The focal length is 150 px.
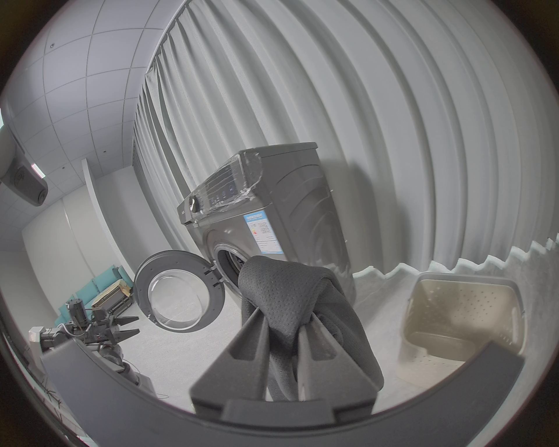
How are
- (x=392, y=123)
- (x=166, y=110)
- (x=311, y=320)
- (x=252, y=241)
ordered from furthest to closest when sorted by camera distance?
(x=166, y=110) > (x=392, y=123) > (x=252, y=241) > (x=311, y=320)

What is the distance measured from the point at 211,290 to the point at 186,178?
129.7 cm

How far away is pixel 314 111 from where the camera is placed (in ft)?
2.101

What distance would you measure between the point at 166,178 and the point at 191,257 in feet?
5.105

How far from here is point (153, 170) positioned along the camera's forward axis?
69.78 inches

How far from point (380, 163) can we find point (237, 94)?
0.969 metres

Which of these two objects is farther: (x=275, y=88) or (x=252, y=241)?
(x=275, y=88)

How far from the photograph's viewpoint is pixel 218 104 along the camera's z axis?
89.6 centimetres

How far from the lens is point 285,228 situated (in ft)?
1.138

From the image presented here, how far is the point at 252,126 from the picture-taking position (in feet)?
2.839

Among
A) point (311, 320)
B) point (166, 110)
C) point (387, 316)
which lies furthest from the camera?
point (166, 110)

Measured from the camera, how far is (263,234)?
350mm

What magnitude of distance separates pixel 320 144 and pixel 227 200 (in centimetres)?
58.3

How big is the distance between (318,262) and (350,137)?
23.17 inches

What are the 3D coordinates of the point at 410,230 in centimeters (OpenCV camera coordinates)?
(70.9, 3.7, 67.0)

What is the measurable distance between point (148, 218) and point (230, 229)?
15.324 feet

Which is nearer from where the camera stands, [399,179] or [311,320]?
[311,320]

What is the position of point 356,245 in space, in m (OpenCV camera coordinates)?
(0.462, 0.134, 0.858)

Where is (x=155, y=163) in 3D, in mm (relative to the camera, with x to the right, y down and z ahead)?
(-1704, -815, 1616)

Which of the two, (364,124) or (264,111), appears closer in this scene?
(364,124)

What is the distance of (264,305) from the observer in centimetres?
7.8

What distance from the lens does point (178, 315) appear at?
61.0 centimetres

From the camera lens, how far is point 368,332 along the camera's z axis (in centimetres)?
55.8
